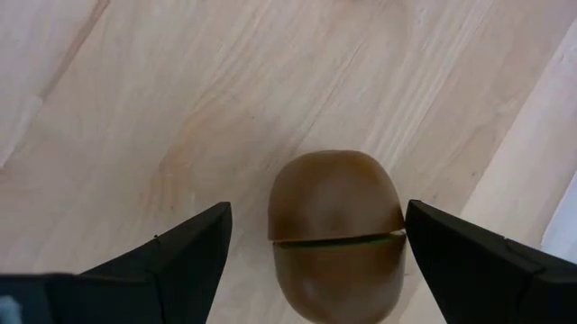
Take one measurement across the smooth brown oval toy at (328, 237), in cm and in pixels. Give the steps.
Real span ≈ 4.8 cm
Opposite edges: (269, 237), (405, 237)
Span in pixels = 405 - 269 = 136 px
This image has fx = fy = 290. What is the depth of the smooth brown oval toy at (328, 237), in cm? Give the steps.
Distance = focal length · real span / span in pixels = 290 · 4.8 / 136 = 10.2 cm
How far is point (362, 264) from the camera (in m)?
0.09
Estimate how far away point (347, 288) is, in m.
0.09
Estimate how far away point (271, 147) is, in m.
0.13
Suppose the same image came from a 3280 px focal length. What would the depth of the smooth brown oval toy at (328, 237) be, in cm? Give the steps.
Distance = focal length · real span / span in pixels = 3280 · 4.8 / 136 = 115.8 cm
